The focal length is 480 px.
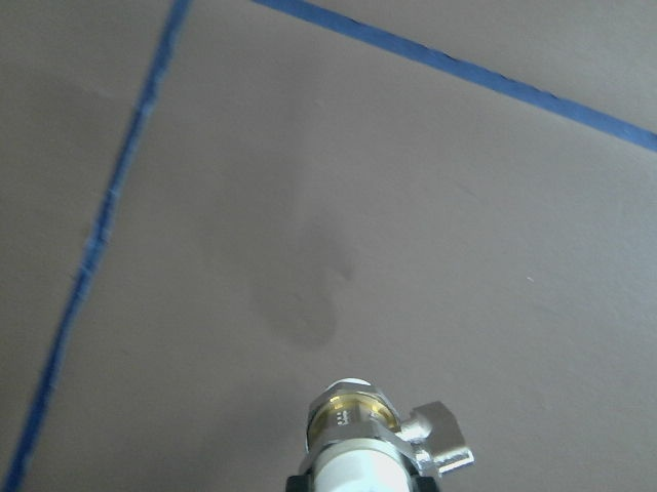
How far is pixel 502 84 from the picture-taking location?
0.275 metres

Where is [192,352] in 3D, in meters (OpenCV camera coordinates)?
(-0.081, 0.061, 0.283)

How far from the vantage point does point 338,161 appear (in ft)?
0.906

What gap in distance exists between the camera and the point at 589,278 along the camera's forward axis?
0.287 metres

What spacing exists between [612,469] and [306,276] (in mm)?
228

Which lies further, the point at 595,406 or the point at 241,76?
the point at 595,406

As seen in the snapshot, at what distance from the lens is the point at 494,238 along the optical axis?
283mm

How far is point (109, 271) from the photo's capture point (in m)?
0.277

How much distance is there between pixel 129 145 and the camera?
27.1 cm

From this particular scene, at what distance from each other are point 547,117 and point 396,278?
0.128 meters

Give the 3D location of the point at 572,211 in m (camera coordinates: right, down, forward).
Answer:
(0.144, -0.022, 0.283)

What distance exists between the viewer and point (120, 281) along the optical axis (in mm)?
278

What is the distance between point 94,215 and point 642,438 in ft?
1.177

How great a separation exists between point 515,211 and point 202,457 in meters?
0.238

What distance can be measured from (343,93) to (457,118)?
2.65 inches

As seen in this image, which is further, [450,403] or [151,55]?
[450,403]

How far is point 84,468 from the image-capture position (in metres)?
0.287

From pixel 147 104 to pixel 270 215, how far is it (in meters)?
0.093

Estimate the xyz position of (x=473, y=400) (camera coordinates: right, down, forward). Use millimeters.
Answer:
(88, 93, 292)

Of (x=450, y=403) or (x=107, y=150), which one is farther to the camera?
(x=450, y=403)

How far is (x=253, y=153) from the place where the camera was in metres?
0.274
